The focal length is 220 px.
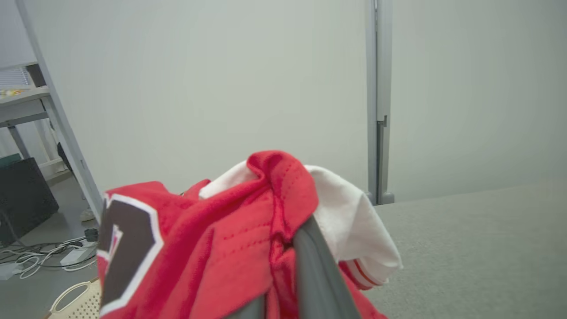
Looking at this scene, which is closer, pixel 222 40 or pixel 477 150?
pixel 222 40

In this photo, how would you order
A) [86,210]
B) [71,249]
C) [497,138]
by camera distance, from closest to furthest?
[497,138], [71,249], [86,210]

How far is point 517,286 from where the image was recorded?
0.777 ft

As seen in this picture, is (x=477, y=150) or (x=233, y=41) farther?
(x=477, y=150)

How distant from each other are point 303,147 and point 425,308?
0.541 metres

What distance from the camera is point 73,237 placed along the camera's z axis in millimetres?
1201

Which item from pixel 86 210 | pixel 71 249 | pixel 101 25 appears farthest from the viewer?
pixel 86 210

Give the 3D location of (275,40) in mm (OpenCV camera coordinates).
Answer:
(-25, -367, 607)

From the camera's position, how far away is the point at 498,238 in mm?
313

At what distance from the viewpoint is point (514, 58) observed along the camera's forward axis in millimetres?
599

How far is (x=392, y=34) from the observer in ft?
1.951

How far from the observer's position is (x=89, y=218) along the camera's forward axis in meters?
1.382

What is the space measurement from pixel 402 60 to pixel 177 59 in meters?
0.653

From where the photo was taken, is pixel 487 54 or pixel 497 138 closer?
pixel 487 54

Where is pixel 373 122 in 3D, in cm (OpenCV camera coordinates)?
(28.6, -15.4, 69.2)

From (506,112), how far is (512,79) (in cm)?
10.1

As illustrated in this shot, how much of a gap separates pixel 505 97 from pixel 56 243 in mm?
2134

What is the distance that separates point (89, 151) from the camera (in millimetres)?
706

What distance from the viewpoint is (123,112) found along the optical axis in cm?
66.6

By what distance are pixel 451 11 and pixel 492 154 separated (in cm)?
47.4

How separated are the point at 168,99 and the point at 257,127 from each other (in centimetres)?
28.1

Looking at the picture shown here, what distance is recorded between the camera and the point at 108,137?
27.20 inches

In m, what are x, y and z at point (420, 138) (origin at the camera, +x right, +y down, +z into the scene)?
(0.439, -0.101, 0.694)
